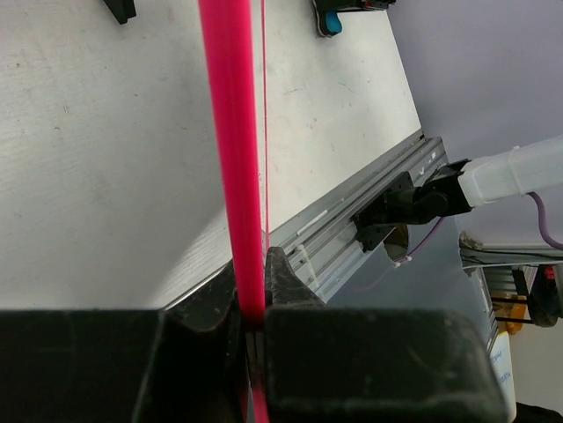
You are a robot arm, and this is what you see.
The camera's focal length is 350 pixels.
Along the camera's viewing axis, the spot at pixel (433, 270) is 0.73 meters out.
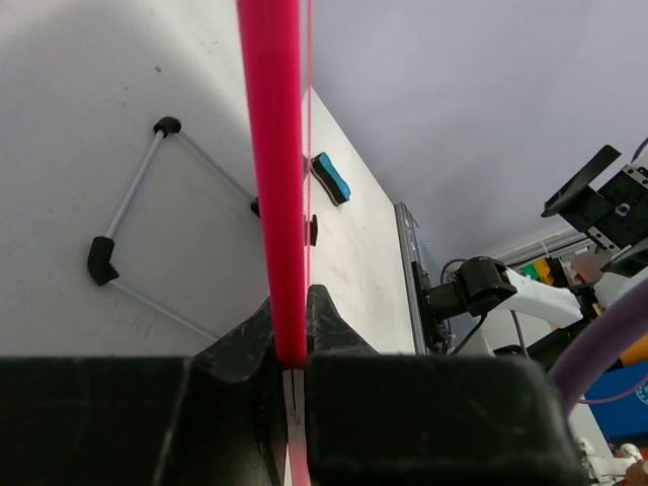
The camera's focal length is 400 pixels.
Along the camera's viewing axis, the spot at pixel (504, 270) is 0.68 meters out.
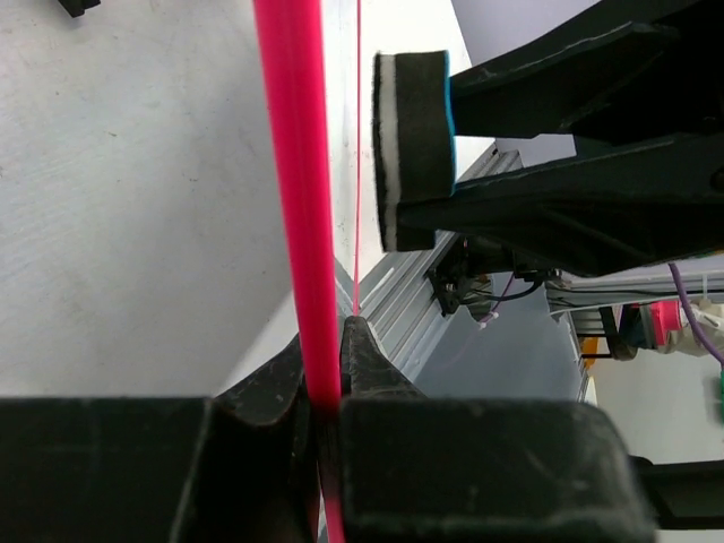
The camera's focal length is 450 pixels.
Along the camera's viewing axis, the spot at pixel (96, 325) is 0.26 meters out.
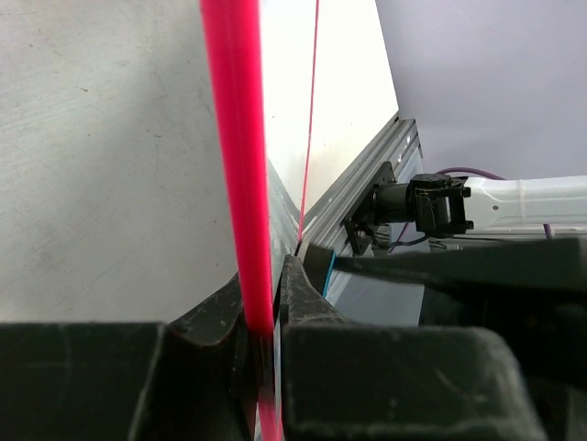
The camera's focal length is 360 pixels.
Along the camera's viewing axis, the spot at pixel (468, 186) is 0.47 meters out.
